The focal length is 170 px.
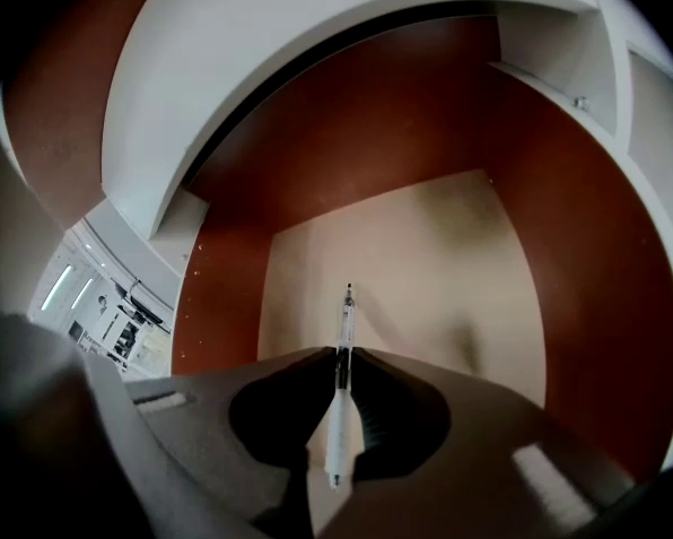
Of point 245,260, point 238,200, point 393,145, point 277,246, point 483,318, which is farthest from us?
point 277,246

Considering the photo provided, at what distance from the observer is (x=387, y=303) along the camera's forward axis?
131mm

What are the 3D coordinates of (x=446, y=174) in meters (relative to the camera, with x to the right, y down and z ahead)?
(0.104, -0.090, 0.129)

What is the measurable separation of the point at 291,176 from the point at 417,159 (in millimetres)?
118

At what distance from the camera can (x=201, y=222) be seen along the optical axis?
15.6cm

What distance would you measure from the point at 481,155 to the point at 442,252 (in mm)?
103

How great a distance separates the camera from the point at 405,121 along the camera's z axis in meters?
0.10

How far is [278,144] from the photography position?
0.12 meters

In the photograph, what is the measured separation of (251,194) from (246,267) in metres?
0.09

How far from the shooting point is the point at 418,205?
14.0 centimetres

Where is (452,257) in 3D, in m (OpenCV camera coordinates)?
(0.089, -0.009, 0.115)

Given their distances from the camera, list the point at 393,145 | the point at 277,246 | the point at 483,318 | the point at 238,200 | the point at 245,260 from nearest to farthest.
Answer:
the point at 483,318 < the point at 393,145 < the point at 238,200 < the point at 245,260 < the point at 277,246

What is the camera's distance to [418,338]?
111 millimetres

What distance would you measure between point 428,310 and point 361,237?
89 mm

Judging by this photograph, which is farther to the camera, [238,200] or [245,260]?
[245,260]

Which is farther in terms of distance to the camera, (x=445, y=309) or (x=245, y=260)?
(x=245, y=260)

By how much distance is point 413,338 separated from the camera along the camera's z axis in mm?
113

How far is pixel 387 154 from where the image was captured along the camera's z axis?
12.4 centimetres

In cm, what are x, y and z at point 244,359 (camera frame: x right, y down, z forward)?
(-10.7, 10.5, 17.2)

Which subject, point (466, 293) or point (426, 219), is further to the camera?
point (426, 219)

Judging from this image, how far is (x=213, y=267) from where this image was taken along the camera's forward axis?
16.3 cm

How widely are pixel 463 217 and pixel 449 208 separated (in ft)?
0.05

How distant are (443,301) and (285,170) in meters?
0.17
